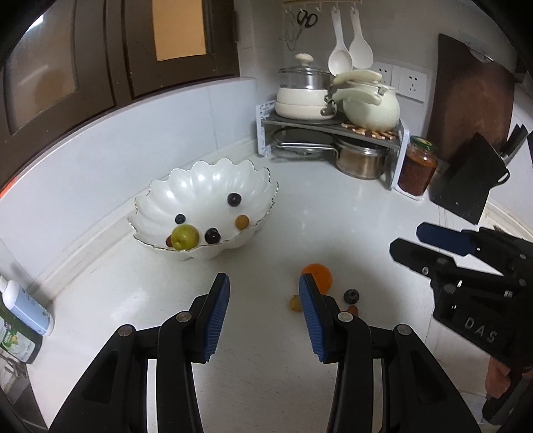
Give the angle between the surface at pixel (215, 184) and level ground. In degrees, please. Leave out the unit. 44
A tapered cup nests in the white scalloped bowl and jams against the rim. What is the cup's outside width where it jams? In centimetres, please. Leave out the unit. 26.2
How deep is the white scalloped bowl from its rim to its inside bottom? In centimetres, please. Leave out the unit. 5.9
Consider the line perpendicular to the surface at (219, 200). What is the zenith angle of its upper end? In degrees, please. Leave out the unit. 5
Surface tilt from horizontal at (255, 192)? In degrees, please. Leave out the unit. 46
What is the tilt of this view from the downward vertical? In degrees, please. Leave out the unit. 50
